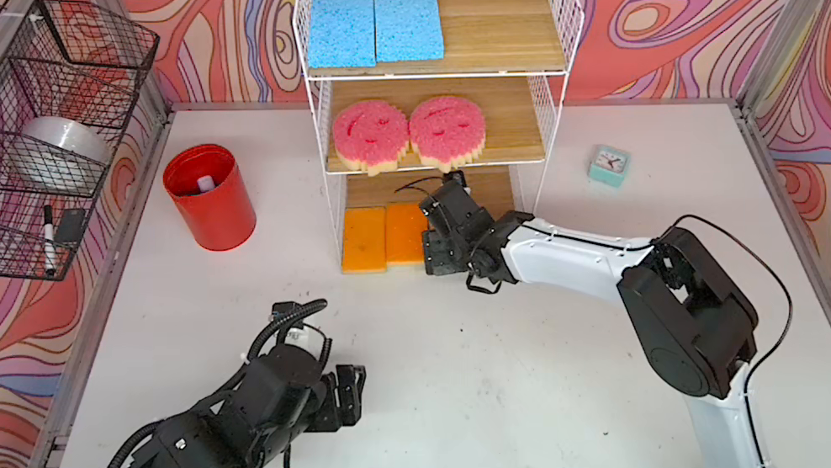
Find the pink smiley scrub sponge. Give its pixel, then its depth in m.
(370, 133), 0.806 m
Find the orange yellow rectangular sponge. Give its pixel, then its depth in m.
(364, 231), 1.004 m
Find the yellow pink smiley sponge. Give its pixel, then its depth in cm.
(447, 131), 80.6 cm
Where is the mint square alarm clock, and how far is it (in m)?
(607, 163), 1.122 m
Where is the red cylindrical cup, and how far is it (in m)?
(206, 180), 1.005 m
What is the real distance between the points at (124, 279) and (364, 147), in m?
0.493
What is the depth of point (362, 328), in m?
0.938
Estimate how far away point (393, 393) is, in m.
0.891
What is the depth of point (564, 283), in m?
0.660
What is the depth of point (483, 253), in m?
0.730
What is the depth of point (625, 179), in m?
1.113
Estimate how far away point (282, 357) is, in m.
0.599
